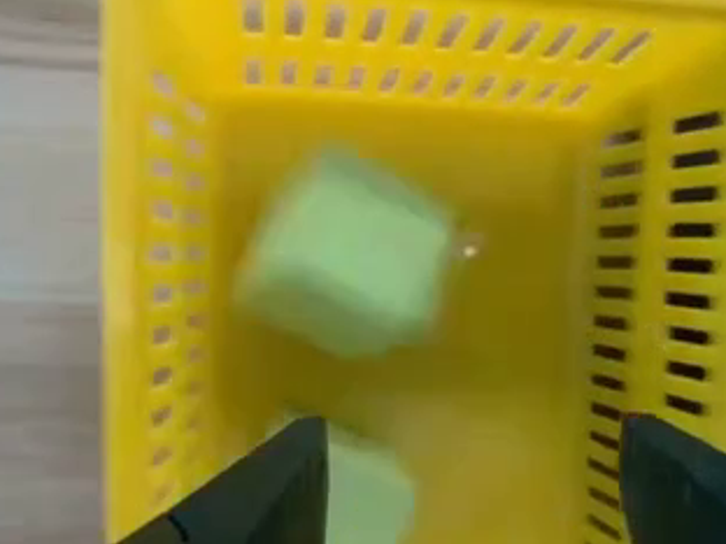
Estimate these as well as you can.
How much distance lies between the spot at pixel (534, 321) and the spot at pixel (243, 8), point to point?
a) 58 millimeters b) 100 millimeters c) 33 millimeters
b) 100 millimeters

Depth reading at the spot at pixel (534, 321)?
a) 184 millimeters b) 356 millimeters
a) 184 millimeters

Let me know the depth of the spot at pixel (359, 380).
a) 88 millimeters b) 179 millimeters
b) 179 millimeters

Find the distance between the spot at pixel (243, 8) and the camera.
a) 368 millimeters b) 130 millimeters c) 219 millimeters
b) 130 millimeters

what is distance of the spot at pixel (510, 205) to the camera
a) 551 millimeters b) 317 millimeters c) 182 millimeters d) 957 millimeters
c) 182 millimeters

is the camera less than 100 millimeters away from the spot at pixel (361, 335)
a) No b) Yes
a) No

I'd like to know the distance between the spot at pixel (354, 17) and the spot at pixel (361, 335).
a) 63 millimeters b) 124 millimeters c) 246 millimeters
a) 63 millimeters

Find the real distance, not the image one, between the spot at pixel (431, 145) and the spot at pixel (359, 380).
a) 117 millimeters b) 58 millimeters c) 14 millimeters d) 29 millimeters
b) 58 millimeters

